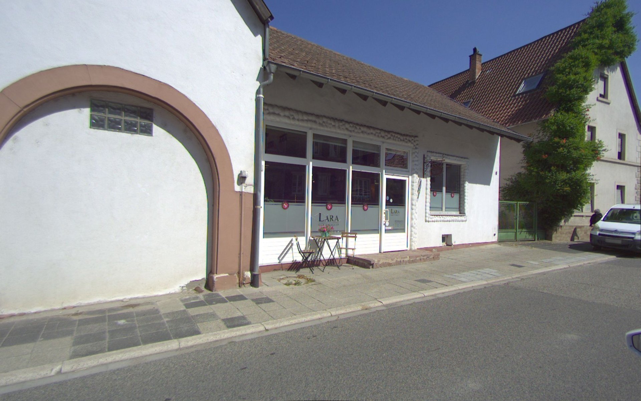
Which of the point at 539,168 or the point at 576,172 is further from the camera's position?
the point at 539,168

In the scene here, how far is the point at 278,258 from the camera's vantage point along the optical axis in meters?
7.31

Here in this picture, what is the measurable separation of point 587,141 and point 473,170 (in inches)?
258

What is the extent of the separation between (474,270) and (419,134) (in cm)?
442

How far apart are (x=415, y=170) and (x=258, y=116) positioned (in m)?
5.84

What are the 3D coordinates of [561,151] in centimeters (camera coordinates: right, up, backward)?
(1004, 206, -1384)

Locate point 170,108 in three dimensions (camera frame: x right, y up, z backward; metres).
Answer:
(-2.35, 1.40, -5.08)

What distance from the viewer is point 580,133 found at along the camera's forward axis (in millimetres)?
15866

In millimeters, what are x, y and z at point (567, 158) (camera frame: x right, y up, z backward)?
(10322, 1810, -13861)

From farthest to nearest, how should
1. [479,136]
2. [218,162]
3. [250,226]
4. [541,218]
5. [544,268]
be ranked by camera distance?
1. [541,218]
2. [479,136]
3. [544,268]
4. [250,226]
5. [218,162]

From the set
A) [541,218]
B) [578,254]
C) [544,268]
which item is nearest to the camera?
[544,268]

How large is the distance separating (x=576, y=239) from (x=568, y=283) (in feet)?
34.0

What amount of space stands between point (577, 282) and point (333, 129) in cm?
613

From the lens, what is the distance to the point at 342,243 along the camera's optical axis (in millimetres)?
8431

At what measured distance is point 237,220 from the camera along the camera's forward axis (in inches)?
224

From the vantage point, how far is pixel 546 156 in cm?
1418

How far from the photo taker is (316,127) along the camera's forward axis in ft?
25.8

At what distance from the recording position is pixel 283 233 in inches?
294

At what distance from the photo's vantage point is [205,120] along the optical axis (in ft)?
17.6

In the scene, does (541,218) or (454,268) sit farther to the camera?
(541,218)

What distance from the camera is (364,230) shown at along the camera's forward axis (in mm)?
8789

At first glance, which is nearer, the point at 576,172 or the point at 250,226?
the point at 250,226

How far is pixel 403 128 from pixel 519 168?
369 inches
